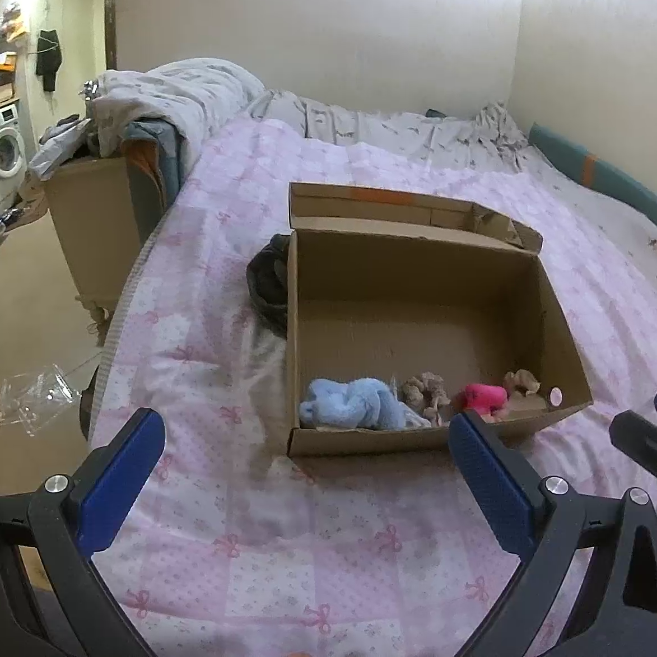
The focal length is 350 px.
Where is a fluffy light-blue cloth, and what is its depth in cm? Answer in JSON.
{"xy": [361, 402], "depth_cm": 22.0}
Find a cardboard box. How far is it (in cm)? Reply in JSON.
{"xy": [401, 284], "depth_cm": 37.2}
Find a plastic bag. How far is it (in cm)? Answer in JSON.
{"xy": [31, 400], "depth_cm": 78.7}
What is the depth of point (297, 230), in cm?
30.7
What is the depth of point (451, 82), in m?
1.399
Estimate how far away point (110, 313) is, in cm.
101.0
